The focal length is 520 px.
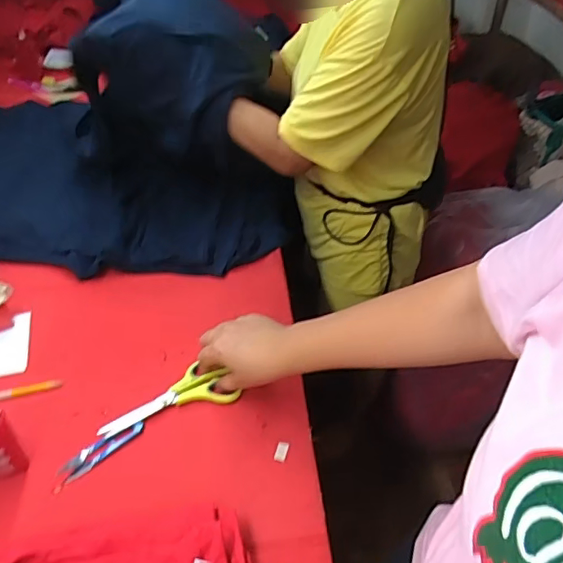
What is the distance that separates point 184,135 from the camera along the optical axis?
0.854 meters

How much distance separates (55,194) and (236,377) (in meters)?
0.510

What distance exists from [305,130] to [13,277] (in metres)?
0.508

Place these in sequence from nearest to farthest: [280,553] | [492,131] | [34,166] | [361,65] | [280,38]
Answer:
[280,553]
[361,65]
[34,166]
[280,38]
[492,131]

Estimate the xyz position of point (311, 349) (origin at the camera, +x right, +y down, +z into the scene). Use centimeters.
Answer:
(3.3, 7.5, 57.0)

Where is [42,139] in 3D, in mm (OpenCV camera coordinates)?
(-475, -282, 1028)

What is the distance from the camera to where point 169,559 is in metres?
0.482

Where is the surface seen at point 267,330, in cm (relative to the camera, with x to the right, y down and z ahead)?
(-1.7, 5.8, 62.0)

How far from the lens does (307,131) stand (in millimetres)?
807

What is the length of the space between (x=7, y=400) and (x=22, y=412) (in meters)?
0.030

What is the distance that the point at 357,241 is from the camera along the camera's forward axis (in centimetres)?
100.9

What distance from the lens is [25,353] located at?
0.714 meters

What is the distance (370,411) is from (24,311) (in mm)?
1049

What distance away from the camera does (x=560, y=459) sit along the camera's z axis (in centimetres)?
23.0

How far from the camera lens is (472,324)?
454mm

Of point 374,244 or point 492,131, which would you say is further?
point 492,131

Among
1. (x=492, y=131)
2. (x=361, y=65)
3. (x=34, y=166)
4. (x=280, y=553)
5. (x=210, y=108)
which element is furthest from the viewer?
(x=492, y=131)

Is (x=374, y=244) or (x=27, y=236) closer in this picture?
(x=27, y=236)

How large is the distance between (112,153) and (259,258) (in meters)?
0.316

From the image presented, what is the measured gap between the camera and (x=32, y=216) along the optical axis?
2.925 feet

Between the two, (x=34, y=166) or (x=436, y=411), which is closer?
(x=34, y=166)

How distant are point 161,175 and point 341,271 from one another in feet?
1.337

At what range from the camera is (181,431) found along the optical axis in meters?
0.642
